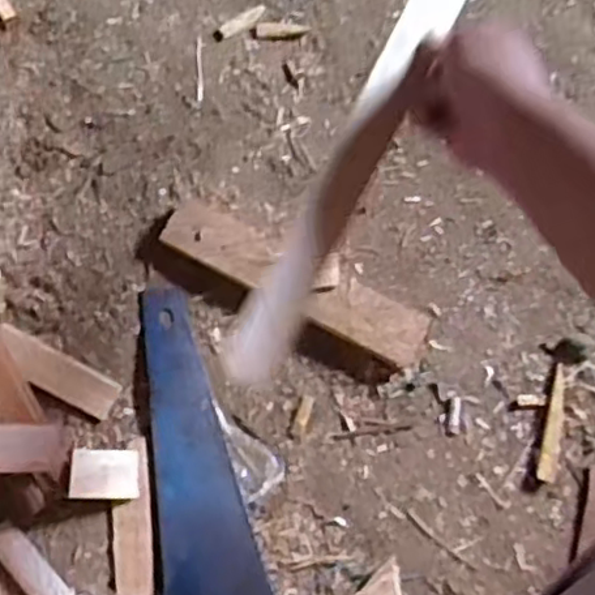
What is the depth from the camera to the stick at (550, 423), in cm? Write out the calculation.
Edge pixels: (560, 362), (544, 484)
Physical span across the line of sight ≈ 11.1 cm
Span in the image = √((560 − 544)² + (484 − 362)²) = 123 px
Focal length ≈ 790 px
Depth = focal length × physical span / span in the image = 790 × 11.1 / 123 = 71.3 cm
